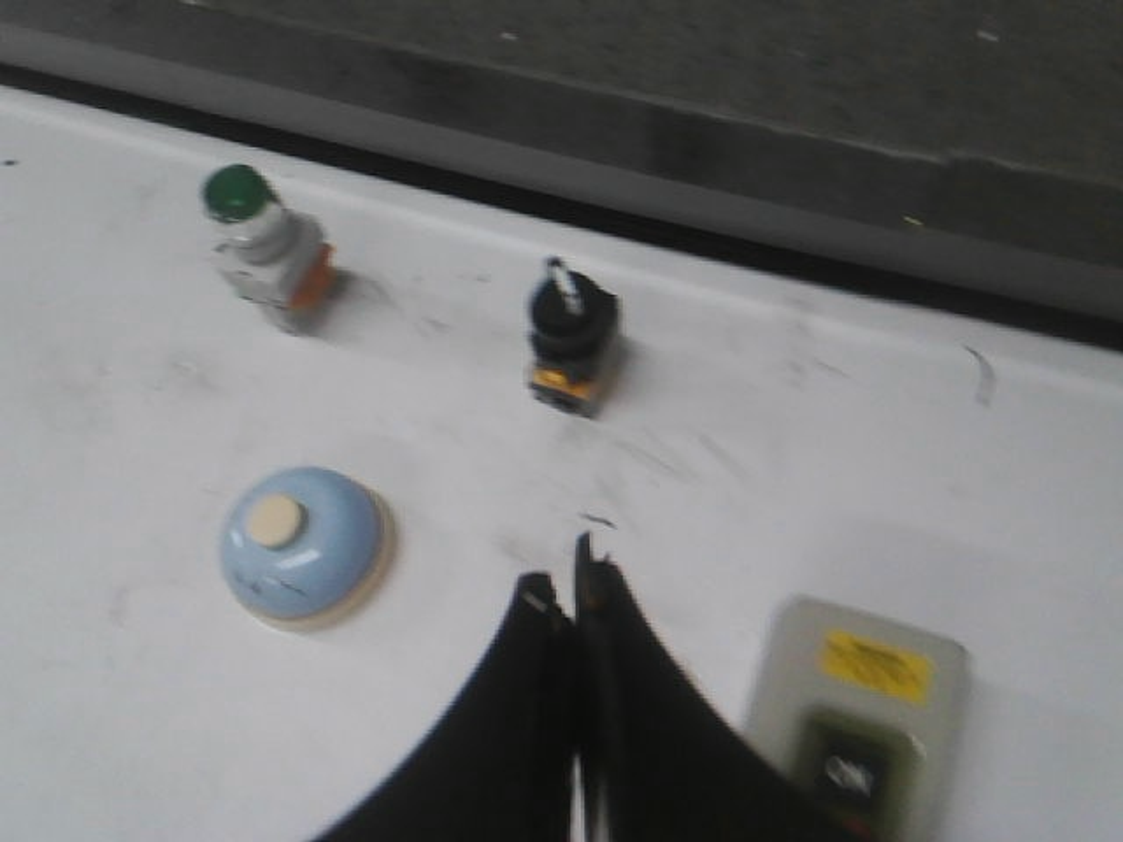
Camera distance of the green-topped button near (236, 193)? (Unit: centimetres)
32.5 cm

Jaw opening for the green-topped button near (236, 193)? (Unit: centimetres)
2.5 cm

